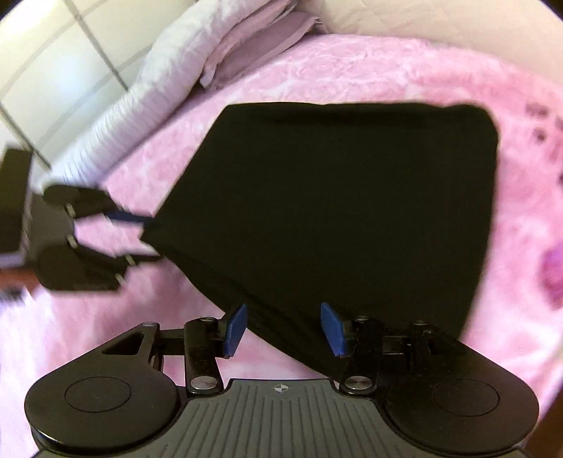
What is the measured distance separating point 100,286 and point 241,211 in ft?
0.424

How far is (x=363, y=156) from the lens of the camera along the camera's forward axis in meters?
0.194

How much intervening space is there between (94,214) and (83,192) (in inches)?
0.77

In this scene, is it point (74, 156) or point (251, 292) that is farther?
point (74, 156)

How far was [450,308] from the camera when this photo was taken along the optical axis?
0.121 metres

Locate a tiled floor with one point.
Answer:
[46,70]

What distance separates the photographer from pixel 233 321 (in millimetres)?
95

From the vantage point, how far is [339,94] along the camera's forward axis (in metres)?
0.328

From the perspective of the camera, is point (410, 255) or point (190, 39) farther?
point (190, 39)

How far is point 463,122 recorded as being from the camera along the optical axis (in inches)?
7.16

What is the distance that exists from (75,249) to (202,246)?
10.1 centimetres

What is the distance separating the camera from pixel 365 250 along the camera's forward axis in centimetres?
15.8

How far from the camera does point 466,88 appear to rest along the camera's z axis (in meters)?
0.245

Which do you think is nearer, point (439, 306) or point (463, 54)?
point (439, 306)

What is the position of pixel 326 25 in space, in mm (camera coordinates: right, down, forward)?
(129, -568, 502)

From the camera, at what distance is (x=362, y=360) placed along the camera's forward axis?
64mm

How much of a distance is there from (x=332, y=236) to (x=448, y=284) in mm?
82

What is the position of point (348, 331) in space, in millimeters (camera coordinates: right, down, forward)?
(25, 32, 86)
